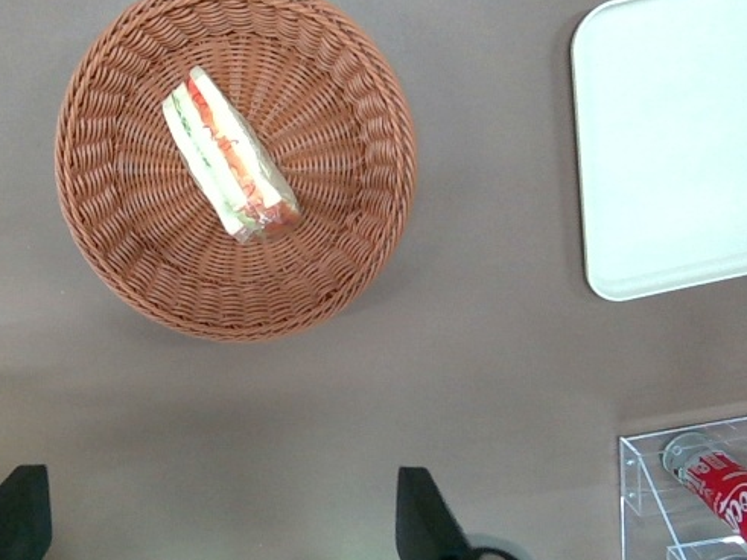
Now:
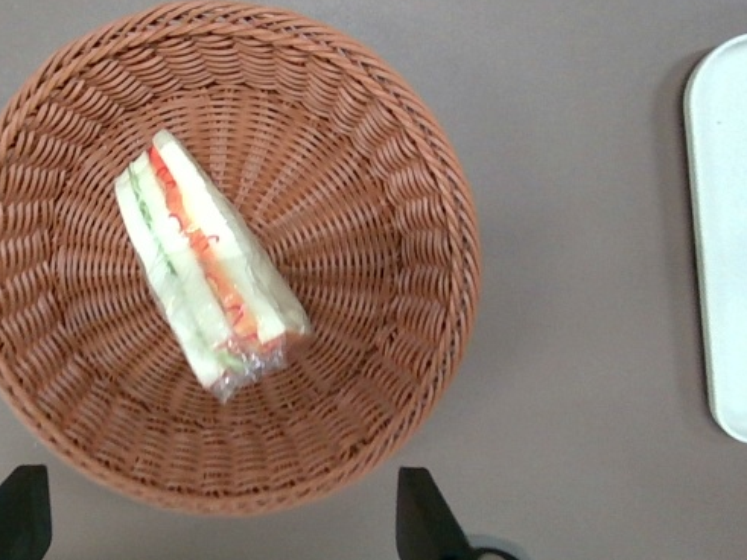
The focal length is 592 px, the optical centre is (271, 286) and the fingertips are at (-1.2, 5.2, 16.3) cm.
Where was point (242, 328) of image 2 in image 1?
[253, 198]
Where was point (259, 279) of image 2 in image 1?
[264, 170]
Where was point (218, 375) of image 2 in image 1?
[239, 227]
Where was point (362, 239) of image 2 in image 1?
[337, 148]
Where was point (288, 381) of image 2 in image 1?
[283, 251]
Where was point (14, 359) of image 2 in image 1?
[91, 230]
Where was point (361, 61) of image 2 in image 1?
[335, 19]
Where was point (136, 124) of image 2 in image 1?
[175, 61]
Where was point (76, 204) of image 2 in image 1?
[132, 120]
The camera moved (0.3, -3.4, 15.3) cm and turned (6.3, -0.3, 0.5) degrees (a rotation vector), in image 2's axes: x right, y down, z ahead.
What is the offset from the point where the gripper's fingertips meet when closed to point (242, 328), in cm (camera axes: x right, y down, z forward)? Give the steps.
Same point in image 1: (253, 198)
Lens distortion: small
With the camera's turn undone = (253, 198) rotated by (-6.3, 0.3, -0.5) degrees = (256, 264)
Parallax in y = 264 - 328 = -64 px
Pixels from centre = 264 - 286 = -22 px
Depth = (focal length * move down - pixels from centre * move ahead) / parallax = (592 * (-3.4) - (-22) * 15.3) / (-64) = (-2012.8 - (-336.6)) / (-64) = -1676.2 / (-64) = 26.2 cm
Right of the camera = (x - centre x) * depth / focal length = (242 - 271) * 26.2 / 592 = -1.3 cm
Down from the camera = (y - centre y) * depth / focal length = (328 - 286) * 26.2 / 592 = 1.9 cm
Offset = (right, down, depth) - fingertips = (-1.3, 1.9, 26.2) - (-1.2, 5.2, 16.3) = (-0.1, -3.3, 9.9) cm
Between the fingers? no
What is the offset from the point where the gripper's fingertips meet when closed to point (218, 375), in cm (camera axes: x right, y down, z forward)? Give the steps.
Same point in image 1: (239, 227)
Lens distortion: small
With the camera's turn undone = (239, 227) rotated by (-6.3, 0.3, -0.5) degrees = (242, 293)
Parallax in y = 293 - 375 = -82 px
Pixels from centre = 293 - 286 = 7 px
Depth = (focal length * move down - pixels from centre * move ahead) / parallax = (592 * (-3.4) - 7 * 15.3) / (-82) = (-2012.8 - 107.1) / (-82) = -2119.9 / (-82) = 25.9 cm
Right of the camera = (x - centre x) * depth / focal length = (218 - 271) * 25.9 / 592 = -2.3 cm
Down from the camera = (y - centre y) * depth / focal length = (375 - 286) * 25.9 / 592 = 3.9 cm
Offset = (right, down, depth) - fingertips = (-2.3, 3.9, 25.9) - (-1.2, 5.2, 16.3) = (-1.1, -1.3, 9.6) cm
Between the fingers? no
